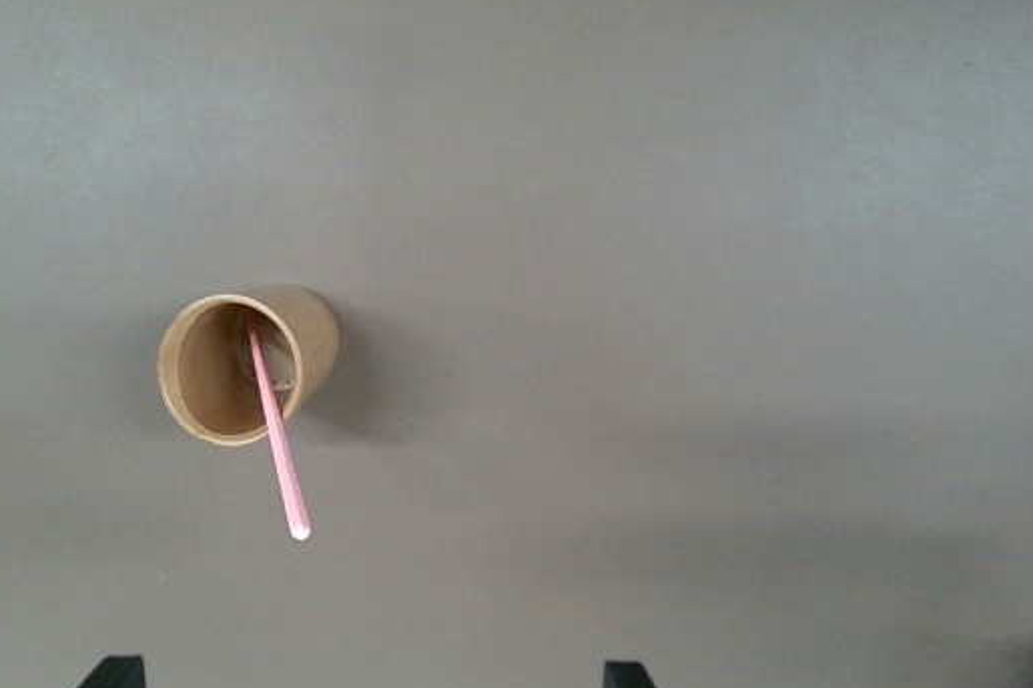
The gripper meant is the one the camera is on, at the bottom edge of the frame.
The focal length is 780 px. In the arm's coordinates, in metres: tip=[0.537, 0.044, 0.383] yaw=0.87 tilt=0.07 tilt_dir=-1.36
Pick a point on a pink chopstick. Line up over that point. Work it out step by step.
Pink chopstick: pixel (297, 518)
Spot straight below the gripper: (436, 388)
Gap right in the image ≈ -0.063 m
Gap up in the image ≈ -0.034 m
Image right, in the arm's axes = (cos(yaw), sin(yaw)) = (cos(0.87), sin(0.87)) = (0.645, 0.764)
Image up, in the arm's axes = (-sin(yaw), cos(yaw)) = (-0.764, 0.645)
Move = gap right × image right + gap up × image up = -0.063 × (0.645, 0.764) + (-0.034) × (-0.764, 0.645) = (-0.015, -0.070) m
Goal = tip + move = (0.537, 0.044) + (-0.015, -0.070) = (0.522, -0.026) m
Length of the move = √((-0.015)² + (-0.070)²) = 0.072 m
Lined up to begin with (within 0.02 m)? 0.072 ≥ 0.02, so no
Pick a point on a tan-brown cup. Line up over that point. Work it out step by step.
Tan-brown cup: pixel (203, 358)
Spot straight below the gripper: (436, 388)
Gap right in the image ≈ -0.136 m
Gap up in the image ≈ 0.033 m
Image right, in the arm's axes = (cos(yaw), sin(yaw)) = (cos(0.87), sin(0.87)) = (0.645, 0.764)
Image up, in the arm's axes = (-sin(yaw), cos(yaw)) = (-0.764, 0.645)
Move = gap right × image right + gap up × image up = -0.136 × (0.645, 0.764) + 0.033 × (-0.764, 0.645) = (-0.113, -0.083) m
Goal = tip + move = (0.537, 0.044) + (-0.113, -0.083) = (0.424, -0.039) m
Length of the move = √((-0.113)² + (-0.083)²) = 0.140 m
Lined up to begin with (within 0.02 m)? 0.140 ≥ 0.02, so no
